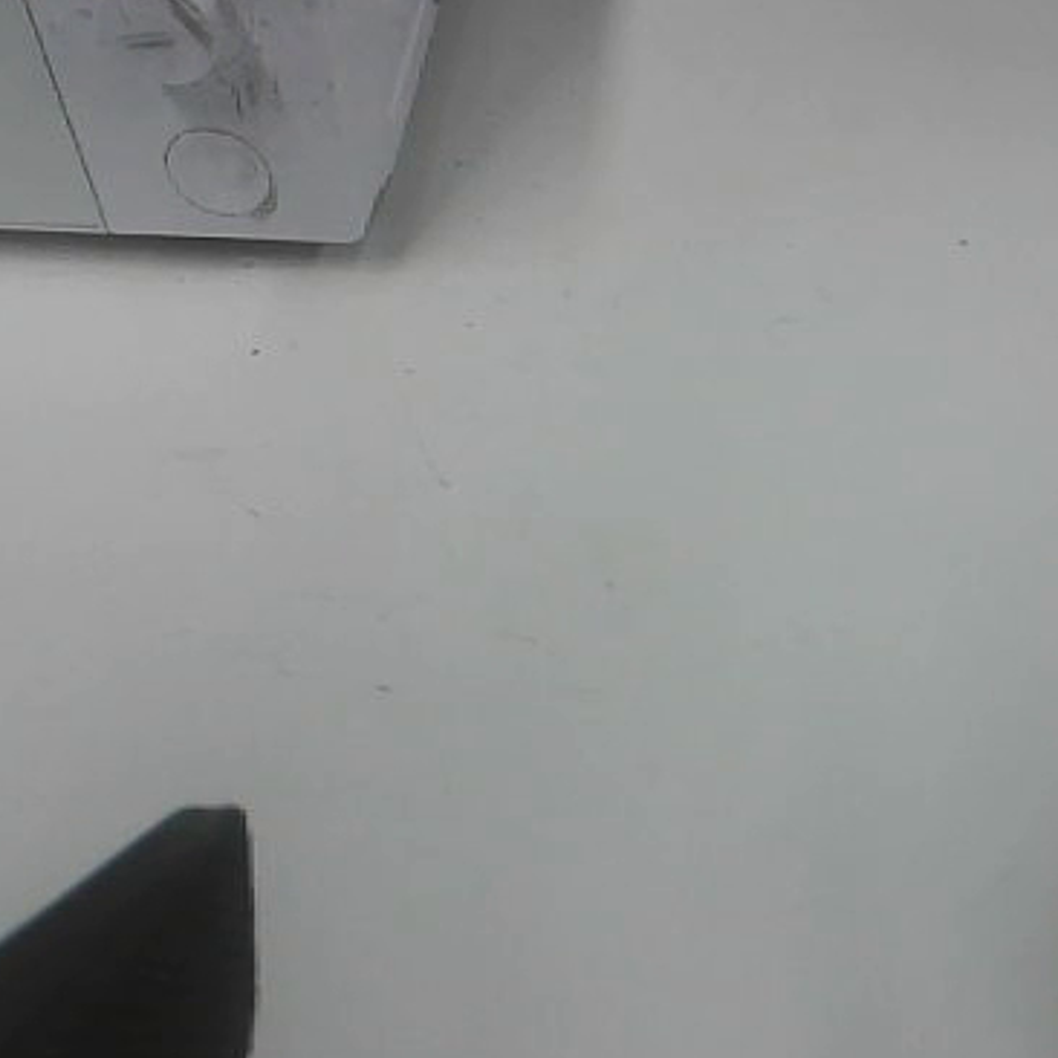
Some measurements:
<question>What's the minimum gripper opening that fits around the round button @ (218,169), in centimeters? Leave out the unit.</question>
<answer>3.5</answer>
